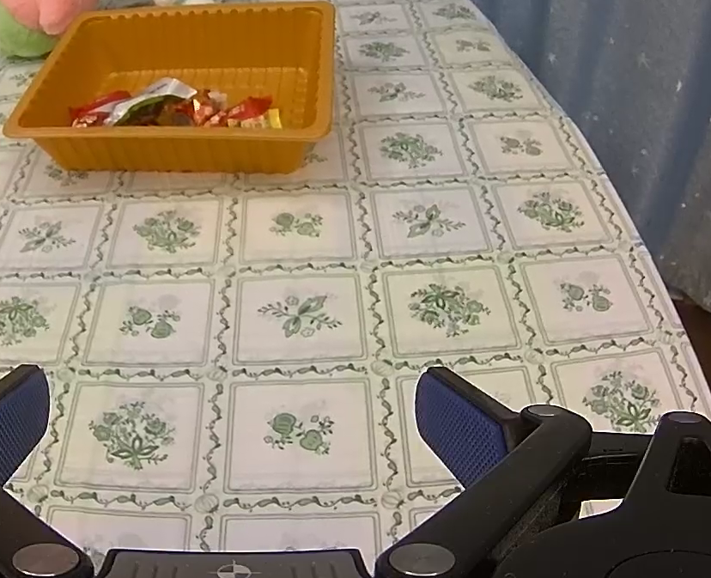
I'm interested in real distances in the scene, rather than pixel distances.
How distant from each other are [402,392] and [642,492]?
12.32 inches

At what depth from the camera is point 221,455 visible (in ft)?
1.15

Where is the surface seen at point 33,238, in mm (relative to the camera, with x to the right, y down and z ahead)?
(-252, -37, 460)

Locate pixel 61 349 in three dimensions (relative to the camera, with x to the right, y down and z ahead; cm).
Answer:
(-19.2, 4.3, 39.3)

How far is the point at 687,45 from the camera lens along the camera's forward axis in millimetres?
844

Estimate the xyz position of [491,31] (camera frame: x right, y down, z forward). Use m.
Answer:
(0.165, -0.286, 0.684)

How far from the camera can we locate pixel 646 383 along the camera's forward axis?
382 mm

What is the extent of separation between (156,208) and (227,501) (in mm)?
252

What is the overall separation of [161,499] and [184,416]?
0.06 metres

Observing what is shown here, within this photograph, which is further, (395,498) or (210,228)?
(210,228)

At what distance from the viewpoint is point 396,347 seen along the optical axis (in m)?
0.41

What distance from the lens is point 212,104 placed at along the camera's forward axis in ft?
1.68

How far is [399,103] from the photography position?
583mm

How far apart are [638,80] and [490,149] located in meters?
0.56

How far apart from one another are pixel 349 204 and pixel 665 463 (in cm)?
42.5

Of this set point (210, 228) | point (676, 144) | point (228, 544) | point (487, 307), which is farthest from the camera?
point (676, 144)

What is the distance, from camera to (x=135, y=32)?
0.58m

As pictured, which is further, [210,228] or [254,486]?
[210,228]

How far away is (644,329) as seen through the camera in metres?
0.41

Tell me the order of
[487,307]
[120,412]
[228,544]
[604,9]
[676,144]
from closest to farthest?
[228,544] → [120,412] → [487,307] → [604,9] → [676,144]

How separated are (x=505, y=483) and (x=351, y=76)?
23.06 inches

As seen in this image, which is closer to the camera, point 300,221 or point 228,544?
point 228,544

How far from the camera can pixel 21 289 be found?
0.42 m
